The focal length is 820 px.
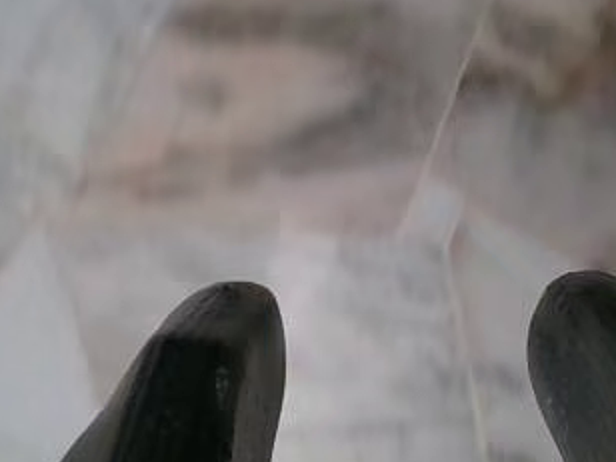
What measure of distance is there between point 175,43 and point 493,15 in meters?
0.327

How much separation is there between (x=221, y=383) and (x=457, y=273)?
0.677m

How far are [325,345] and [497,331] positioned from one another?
15.4 cm

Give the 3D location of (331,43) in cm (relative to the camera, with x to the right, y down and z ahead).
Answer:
(2.4, -19.0, 83.0)

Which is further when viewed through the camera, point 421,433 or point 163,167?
point 163,167

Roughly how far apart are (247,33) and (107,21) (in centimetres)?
15.1

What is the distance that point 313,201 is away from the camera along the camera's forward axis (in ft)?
2.540

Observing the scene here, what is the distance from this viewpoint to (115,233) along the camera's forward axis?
0.794m

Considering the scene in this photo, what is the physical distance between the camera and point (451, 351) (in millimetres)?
708

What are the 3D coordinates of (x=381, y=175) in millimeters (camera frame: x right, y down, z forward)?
(70, -52, 773)

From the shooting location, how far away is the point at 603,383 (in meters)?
0.078

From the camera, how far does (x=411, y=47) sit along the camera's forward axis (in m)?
0.818

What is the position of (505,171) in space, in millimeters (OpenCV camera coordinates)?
(186, -56, 760)

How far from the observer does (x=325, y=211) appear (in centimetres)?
76.9

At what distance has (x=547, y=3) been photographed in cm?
81.9

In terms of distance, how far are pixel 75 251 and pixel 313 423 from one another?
11.31 inches

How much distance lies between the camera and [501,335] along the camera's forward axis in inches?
27.86

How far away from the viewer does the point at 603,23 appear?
80.7cm

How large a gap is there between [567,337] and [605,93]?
754 millimetres
